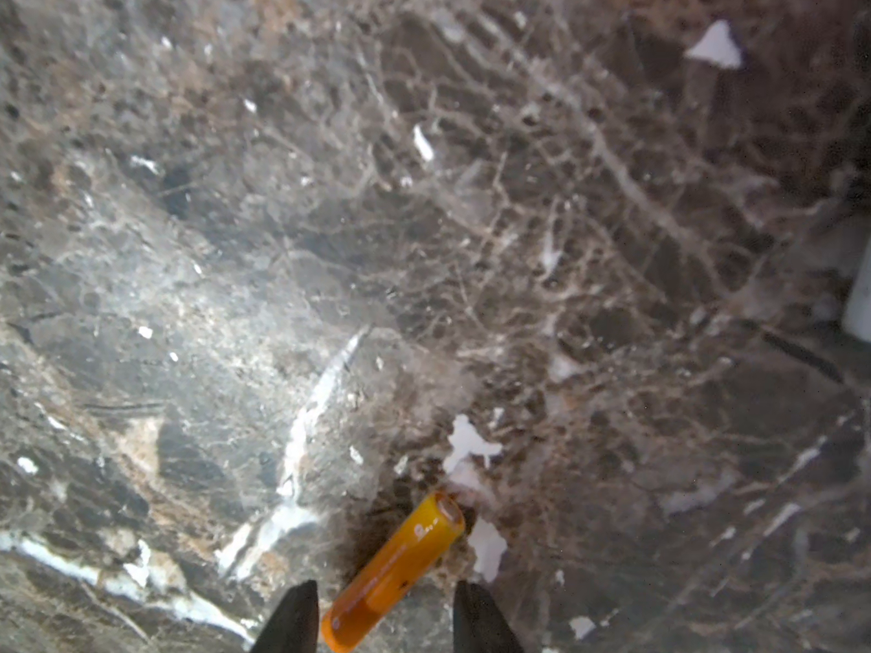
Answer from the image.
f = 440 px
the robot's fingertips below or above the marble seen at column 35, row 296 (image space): below
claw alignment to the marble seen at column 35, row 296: 0.081 m left / 0.054 m up
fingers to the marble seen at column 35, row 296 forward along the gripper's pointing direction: 0.039 m
